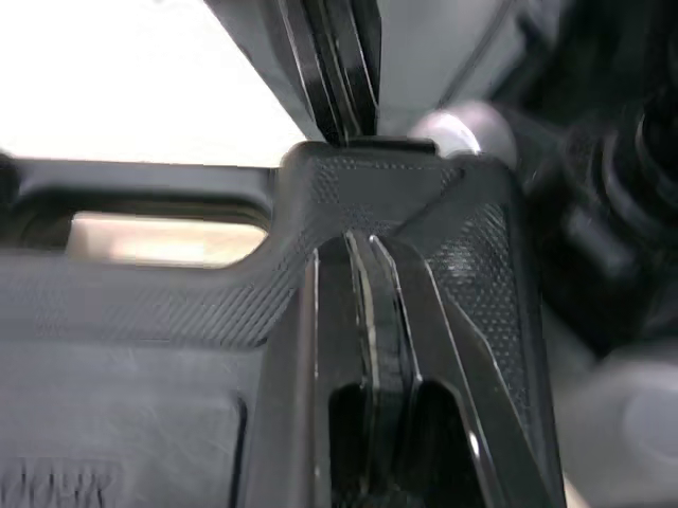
Q1. the depth at the spot at pixel (516, 292)?
A. 33 cm
B. 19 cm
C. 11 cm
D. 6 cm
A1. C.

Q2. ok so the spot at pixel (39, 325) and the spot at pixel (463, 197), which one is further away from the camera in this shot
A. the spot at pixel (463, 197)
B. the spot at pixel (39, 325)
A2. A.

Q3. Nearer to camera: the spot at pixel (86, 449), or the spot at pixel (337, 174)?
A. the spot at pixel (337, 174)
B. the spot at pixel (86, 449)
A3. B.

Q4. Tell me the distance between the camera and the spot at pixel (239, 325).
A. 16 cm
B. 10 cm
A4. B.

Q5. I want to know how far the spot at pixel (27, 304) is from the camera.
A. 6 cm
B. 4 cm
C. 10 cm
A5. C.

Q6. how far away is the spot at pixel (516, 292) from the spot at pixel (39, 325)
A. 4 cm
B. 12 cm
C. 6 cm
D. 8 cm
A6. B.

Q7. How much is the distance from the spot at pixel (337, 174) to the spot at pixel (239, 325)?
A. 3 cm
B. 5 cm
C. 2 cm
A7. B.

